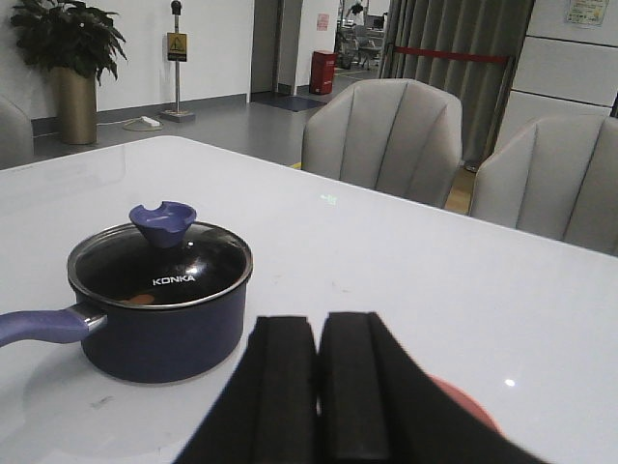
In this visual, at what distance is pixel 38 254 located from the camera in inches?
24.44

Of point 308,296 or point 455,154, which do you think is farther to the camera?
point 455,154

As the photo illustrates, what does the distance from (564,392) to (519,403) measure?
59 mm

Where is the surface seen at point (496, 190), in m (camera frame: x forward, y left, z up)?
(1.220, -0.486, 0.077)

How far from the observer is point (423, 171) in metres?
1.352

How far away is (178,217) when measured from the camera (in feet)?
1.492

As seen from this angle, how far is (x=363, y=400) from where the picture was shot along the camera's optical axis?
0.337 ft

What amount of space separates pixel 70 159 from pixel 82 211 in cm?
25.6

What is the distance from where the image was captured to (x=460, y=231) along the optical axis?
841 millimetres

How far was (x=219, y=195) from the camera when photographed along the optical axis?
87.3 centimetres

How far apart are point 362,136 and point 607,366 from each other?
3.408ft

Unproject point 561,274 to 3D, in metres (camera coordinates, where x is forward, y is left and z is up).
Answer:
(0.734, -0.391, -0.081)

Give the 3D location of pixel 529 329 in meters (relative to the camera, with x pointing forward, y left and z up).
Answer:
(0.589, -0.274, -0.133)

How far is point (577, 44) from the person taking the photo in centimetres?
274.0

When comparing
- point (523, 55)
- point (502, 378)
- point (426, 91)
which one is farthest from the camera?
point (523, 55)

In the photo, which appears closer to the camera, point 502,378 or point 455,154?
point 502,378

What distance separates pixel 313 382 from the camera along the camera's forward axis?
4.26 inches

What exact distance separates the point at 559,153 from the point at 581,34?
196.6 cm

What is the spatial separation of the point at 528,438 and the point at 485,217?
871 millimetres

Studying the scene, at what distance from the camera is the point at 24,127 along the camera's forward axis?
1159 millimetres

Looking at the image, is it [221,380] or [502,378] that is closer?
[221,380]

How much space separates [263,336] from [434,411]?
0.162 feet

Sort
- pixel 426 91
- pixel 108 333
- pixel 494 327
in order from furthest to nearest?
pixel 426 91 > pixel 494 327 > pixel 108 333
